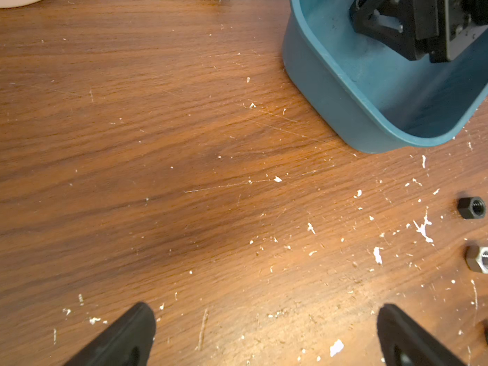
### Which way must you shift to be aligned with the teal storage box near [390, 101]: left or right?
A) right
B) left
A

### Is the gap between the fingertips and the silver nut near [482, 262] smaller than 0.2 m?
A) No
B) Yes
A

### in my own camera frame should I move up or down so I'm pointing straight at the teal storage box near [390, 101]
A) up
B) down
A

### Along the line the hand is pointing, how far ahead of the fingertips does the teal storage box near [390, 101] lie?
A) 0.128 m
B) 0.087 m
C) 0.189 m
C

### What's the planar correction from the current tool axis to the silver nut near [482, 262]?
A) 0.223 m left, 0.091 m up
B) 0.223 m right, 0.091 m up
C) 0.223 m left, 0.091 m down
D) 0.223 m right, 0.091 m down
D

